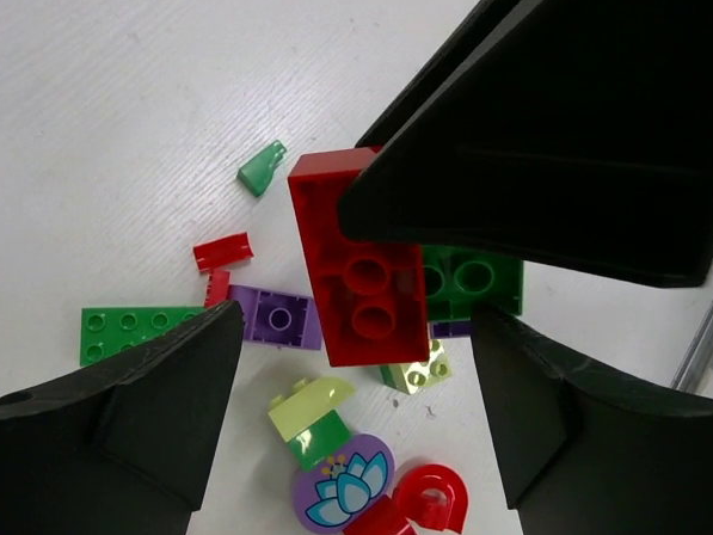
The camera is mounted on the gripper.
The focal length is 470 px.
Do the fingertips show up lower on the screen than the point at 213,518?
No.
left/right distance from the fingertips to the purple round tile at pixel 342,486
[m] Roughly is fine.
I'd say 0.01m to the left.
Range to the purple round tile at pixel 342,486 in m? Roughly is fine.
I'd estimate 0.26m.
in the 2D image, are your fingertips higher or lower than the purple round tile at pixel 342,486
The fingertips are higher in the 2D image.
